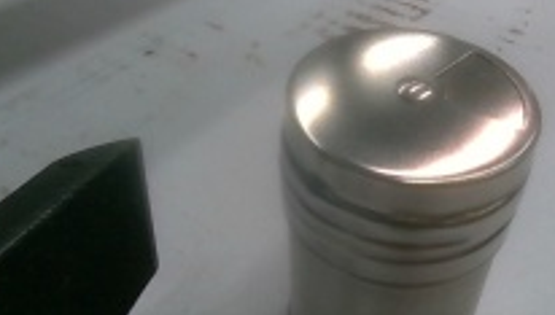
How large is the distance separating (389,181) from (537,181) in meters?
0.12

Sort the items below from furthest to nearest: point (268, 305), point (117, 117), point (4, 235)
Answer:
1. point (117, 117)
2. point (268, 305)
3. point (4, 235)

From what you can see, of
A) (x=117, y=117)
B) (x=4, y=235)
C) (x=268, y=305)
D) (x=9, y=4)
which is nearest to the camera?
(x=4, y=235)

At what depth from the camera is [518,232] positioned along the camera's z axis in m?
0.17

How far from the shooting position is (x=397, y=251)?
86mm

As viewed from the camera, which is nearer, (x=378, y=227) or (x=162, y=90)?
(x=378, y=227)

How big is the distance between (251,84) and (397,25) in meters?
0.08

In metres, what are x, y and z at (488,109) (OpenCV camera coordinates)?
(0.033, -0.008, 0.088)

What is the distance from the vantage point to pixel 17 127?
0.690ft

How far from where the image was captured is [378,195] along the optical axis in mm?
80

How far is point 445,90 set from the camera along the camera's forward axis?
0.300 feet

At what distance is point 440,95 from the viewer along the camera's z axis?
0.09 meters

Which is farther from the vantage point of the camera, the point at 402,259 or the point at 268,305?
the point at 268,305

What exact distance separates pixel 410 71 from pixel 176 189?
0.11 metres

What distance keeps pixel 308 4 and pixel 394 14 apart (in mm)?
40

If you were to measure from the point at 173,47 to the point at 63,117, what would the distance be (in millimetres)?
54

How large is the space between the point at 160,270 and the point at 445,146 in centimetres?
10.4

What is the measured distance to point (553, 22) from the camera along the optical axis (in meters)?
0.26

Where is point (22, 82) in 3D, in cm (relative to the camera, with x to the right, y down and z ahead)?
(-9.2, -2.8, 23.0)

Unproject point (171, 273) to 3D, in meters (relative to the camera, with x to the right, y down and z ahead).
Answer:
(-0.028, 0.031, 0.164)

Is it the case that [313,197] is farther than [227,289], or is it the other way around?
[227,289]

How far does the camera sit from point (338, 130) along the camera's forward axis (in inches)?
3.35

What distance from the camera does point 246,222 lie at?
0.17m
